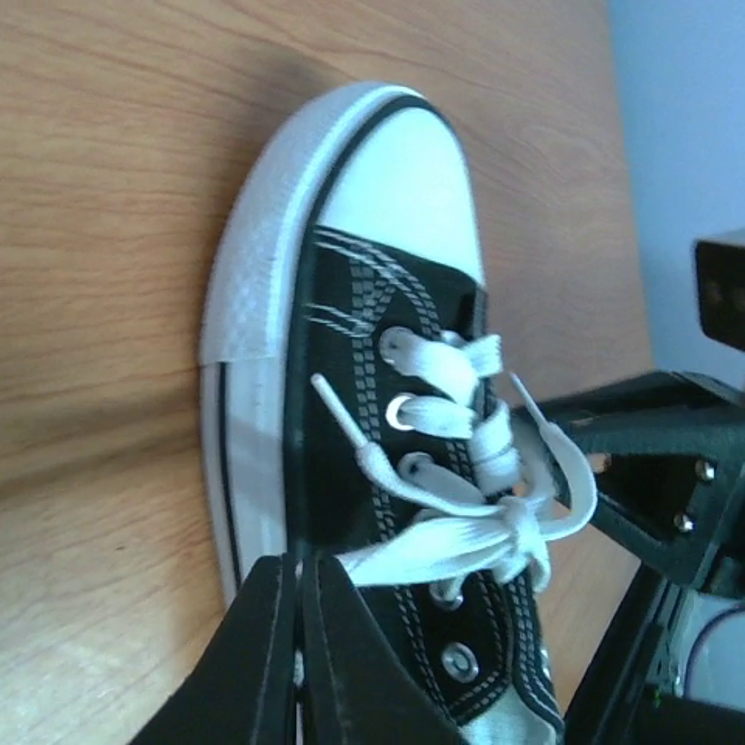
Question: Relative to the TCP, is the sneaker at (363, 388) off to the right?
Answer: Yep.

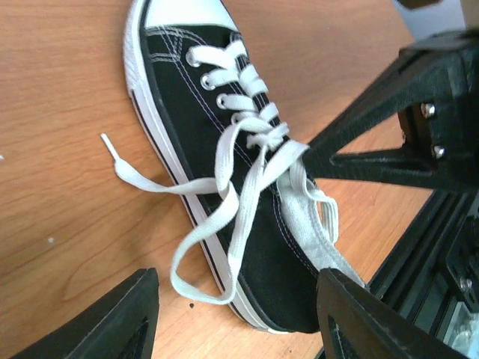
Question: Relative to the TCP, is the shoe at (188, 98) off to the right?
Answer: Nope.

